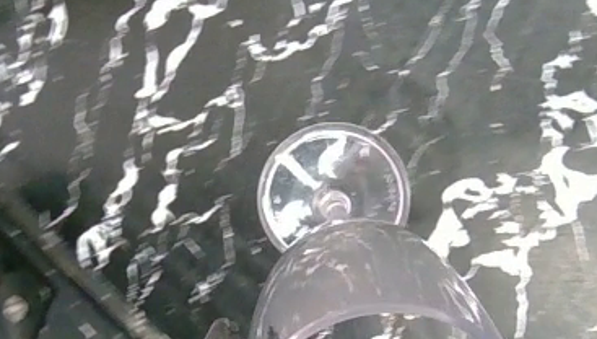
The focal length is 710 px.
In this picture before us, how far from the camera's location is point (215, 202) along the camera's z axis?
0.438m

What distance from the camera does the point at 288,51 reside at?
0.400 metres

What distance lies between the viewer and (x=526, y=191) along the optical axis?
1.124 feet

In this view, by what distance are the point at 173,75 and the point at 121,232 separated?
0.115 metres

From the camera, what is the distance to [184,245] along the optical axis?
0.455 meters

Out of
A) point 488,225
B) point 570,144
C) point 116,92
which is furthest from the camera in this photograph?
point 116,92

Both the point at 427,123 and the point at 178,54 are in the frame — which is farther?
the point at 178,54

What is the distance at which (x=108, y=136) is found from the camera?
0.477m

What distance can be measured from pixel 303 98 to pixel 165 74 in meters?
0.099

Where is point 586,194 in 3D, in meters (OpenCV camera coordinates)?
(0.134, 0.012, 0.328)

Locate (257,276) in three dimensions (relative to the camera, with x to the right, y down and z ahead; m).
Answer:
(-0.025, 0.066, 0.429)

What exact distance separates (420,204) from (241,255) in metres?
0.122

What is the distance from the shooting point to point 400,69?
0.368 m

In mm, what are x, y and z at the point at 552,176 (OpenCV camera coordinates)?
(120, 4, 336)

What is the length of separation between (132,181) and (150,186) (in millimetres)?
15

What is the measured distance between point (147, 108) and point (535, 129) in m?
0.241

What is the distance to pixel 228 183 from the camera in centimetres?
43.1

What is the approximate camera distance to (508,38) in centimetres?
34.0

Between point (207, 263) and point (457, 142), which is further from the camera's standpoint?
point (207, 263)

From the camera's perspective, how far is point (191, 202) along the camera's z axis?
447 millimetres

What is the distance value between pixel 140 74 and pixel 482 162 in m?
0.224

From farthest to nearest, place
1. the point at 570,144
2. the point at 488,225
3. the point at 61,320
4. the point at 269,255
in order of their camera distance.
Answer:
the point at 61,320 → the point at 269,255 → the point at 488,225 → the point at 570,144

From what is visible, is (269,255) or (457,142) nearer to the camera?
(457,142)
